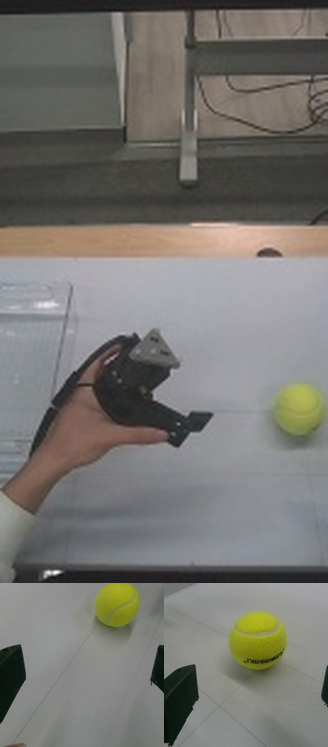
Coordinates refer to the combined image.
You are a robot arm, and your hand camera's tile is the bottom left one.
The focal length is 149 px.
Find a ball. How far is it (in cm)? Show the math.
Position in the image: (117, 604)
Edges: (94, 605), (139, 605)
Size in pixels = 139 - 94 = 45 px
Real size ≈ 6.3 cm
Depth = focal length * real size / size in pixels = 149 * 6.3 / 45 = 20.9 cm
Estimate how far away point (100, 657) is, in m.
0.225
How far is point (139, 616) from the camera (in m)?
0.273
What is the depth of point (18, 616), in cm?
24.1
